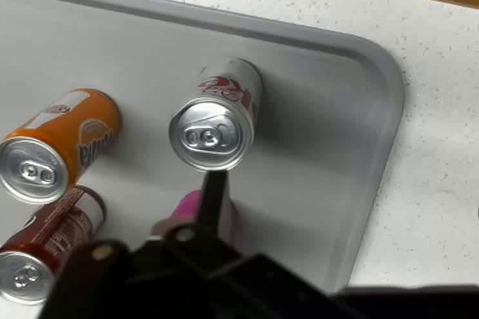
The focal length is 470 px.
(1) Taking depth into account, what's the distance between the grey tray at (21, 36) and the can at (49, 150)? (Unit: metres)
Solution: 0.133 m.
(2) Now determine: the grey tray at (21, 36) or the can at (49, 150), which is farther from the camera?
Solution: The grey tray.
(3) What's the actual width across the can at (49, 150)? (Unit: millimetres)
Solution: 53 mm.
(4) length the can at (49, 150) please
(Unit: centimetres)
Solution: 11.0 cm.
